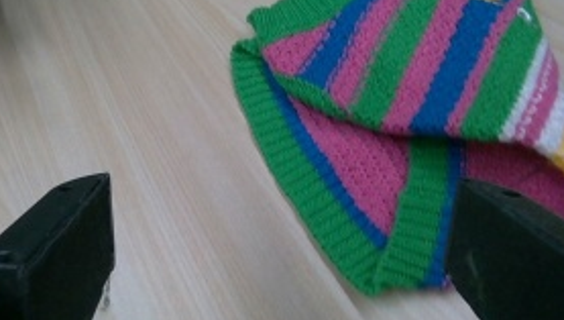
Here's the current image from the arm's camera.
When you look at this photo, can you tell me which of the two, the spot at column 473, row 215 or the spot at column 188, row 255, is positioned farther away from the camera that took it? the spot at column 188, row 255
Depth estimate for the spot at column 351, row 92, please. approx. 20 cm
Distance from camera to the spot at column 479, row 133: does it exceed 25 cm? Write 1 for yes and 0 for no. 0
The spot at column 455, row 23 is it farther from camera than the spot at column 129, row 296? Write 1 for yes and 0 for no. 1
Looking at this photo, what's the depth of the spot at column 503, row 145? approx. 19 cm
